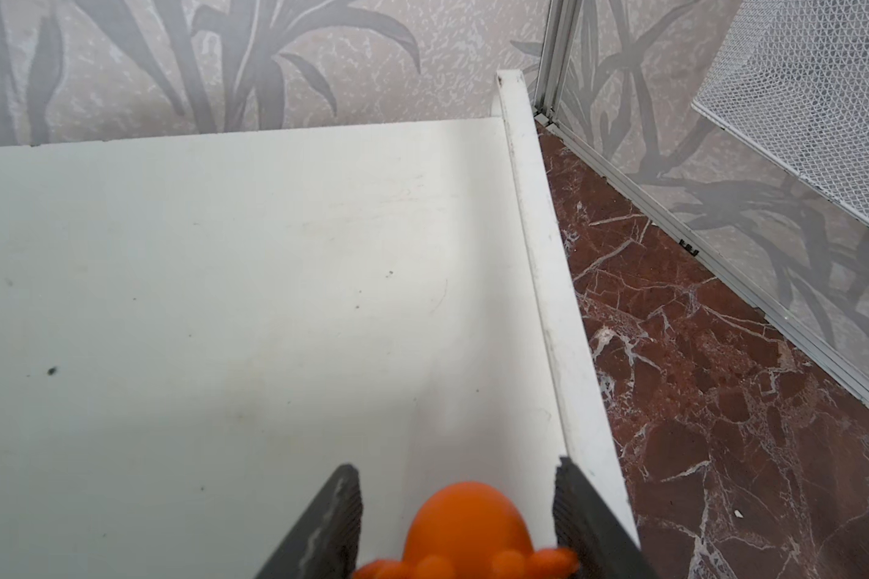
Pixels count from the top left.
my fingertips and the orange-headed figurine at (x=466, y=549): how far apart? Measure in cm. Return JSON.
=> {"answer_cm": 2.1}
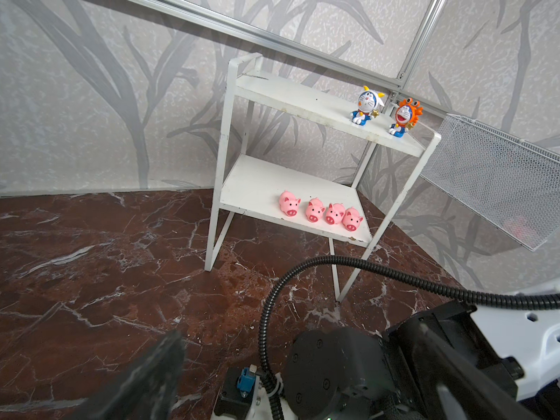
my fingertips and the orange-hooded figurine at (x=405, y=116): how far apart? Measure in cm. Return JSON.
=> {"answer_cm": 33.8}
